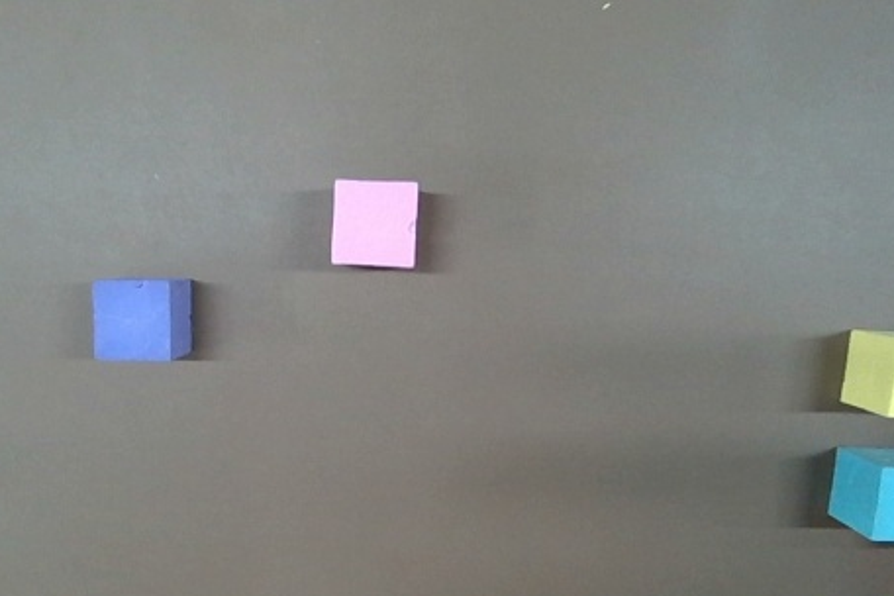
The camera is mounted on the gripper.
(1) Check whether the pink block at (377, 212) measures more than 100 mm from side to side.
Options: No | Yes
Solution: No
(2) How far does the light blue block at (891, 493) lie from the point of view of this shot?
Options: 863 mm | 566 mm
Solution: 566 mm
